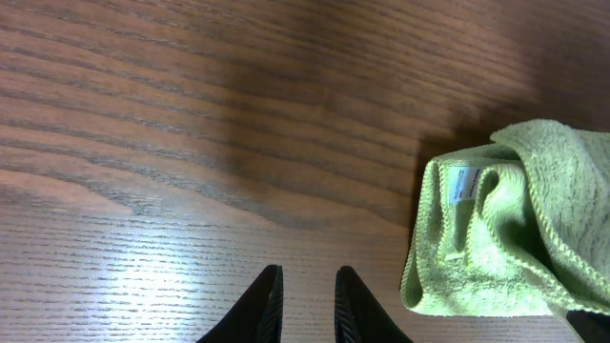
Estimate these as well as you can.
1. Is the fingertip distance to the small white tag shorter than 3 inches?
no
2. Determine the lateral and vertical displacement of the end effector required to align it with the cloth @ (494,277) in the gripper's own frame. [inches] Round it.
The gripper should go 4 inches right and 2 inches down.
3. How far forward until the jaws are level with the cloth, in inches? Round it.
Roughly 2 inches ahead of the tips.
